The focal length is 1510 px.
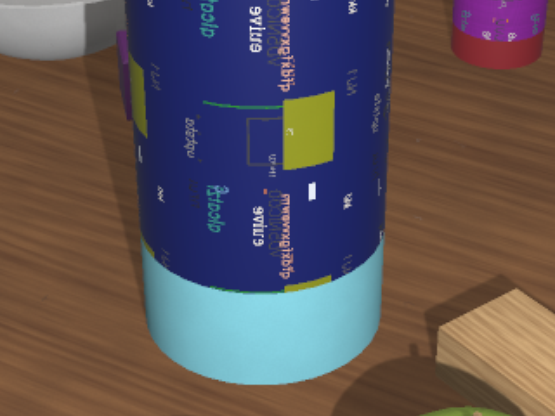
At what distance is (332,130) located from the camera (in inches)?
18.93

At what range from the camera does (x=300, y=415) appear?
0.517 m

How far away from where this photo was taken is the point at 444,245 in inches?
23.69

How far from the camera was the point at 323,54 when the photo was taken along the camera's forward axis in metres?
0.464

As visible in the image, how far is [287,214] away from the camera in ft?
1.613

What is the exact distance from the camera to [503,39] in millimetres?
716
